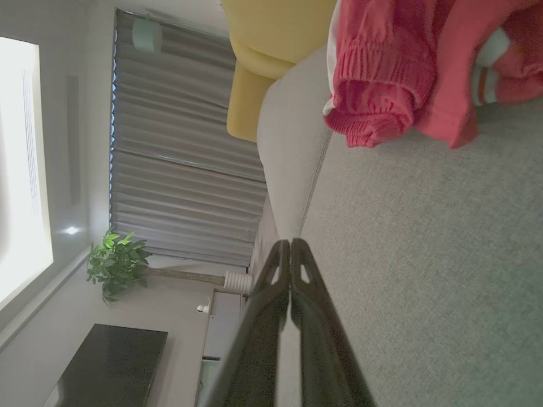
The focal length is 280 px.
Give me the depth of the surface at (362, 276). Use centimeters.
22.2 centimeters
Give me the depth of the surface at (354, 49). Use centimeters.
14.3 centimeters
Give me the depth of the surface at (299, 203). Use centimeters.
64.8 centimeters
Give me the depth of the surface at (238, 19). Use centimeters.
96.3 centimeters
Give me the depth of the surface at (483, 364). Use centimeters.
11.7 centimeters
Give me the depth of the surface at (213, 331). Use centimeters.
264.6 centimeters
